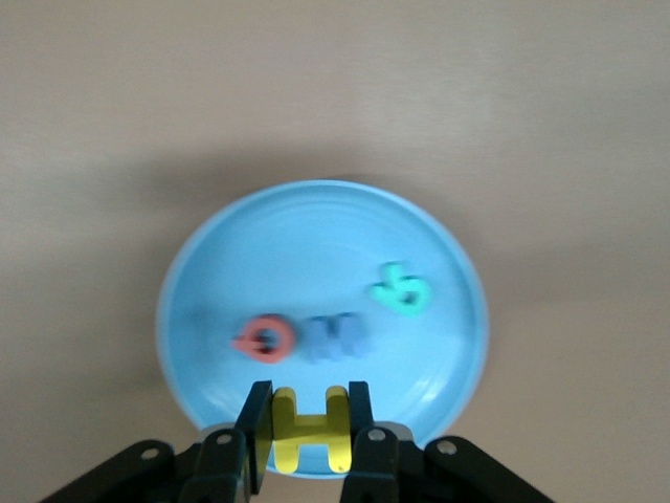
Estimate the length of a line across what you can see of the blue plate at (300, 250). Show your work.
Real size ≈ 19.5 cm
Opposite edges: (162, 295), (487, 322)
Apparent size = √((487 − 162)² + (322 − 295)²) = 326 px
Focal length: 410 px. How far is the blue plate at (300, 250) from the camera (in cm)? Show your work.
Distance from the camera = focal length × real size / apparent size = 410 × 19.5 / 326 = 24.5 cm
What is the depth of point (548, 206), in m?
0.256
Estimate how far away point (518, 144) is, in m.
0.248
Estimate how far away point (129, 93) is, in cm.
23.8
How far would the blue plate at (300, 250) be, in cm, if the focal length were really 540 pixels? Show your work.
Distance from the camera = focal length × real size / apparent size = 540 × 19.5 / 326 = 32.3 cm
